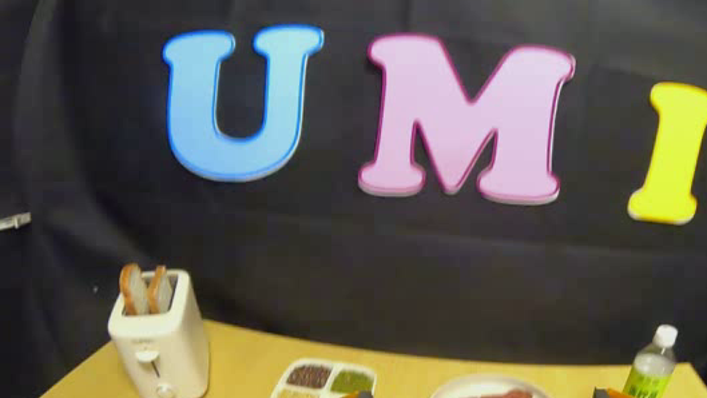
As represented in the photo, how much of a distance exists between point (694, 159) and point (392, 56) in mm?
587

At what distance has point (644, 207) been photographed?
658 mm

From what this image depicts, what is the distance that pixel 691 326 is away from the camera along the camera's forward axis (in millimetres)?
688

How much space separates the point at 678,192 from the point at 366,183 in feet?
1.87

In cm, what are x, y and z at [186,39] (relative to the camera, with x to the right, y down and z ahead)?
(-33.8, -33.5, 73.7)

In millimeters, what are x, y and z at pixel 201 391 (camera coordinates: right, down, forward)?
(-256, 318, 581)

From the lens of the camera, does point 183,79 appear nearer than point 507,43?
No

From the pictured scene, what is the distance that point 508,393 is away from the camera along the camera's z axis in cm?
56.8

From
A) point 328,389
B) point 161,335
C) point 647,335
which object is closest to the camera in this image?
point 161,335

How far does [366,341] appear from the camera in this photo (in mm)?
811

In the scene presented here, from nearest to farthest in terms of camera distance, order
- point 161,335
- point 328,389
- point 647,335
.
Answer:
point 161,335, point 328,389, point 647,335

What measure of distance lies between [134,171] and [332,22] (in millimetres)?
506

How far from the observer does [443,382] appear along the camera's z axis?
63.3 cm

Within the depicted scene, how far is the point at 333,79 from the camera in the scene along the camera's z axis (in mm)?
714

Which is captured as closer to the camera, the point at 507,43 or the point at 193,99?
the point at 507,43

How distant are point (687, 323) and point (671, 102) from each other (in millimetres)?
545

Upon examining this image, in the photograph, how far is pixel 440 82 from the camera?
68.3 cm

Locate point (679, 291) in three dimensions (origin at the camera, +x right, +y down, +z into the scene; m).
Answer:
(0.636, 0.215, 0.676)

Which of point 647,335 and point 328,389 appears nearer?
point 328,389

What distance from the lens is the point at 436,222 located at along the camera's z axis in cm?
73.4

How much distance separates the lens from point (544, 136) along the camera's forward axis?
2.194 feet

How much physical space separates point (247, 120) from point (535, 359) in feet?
2.45

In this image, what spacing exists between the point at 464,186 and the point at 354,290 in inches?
11.59
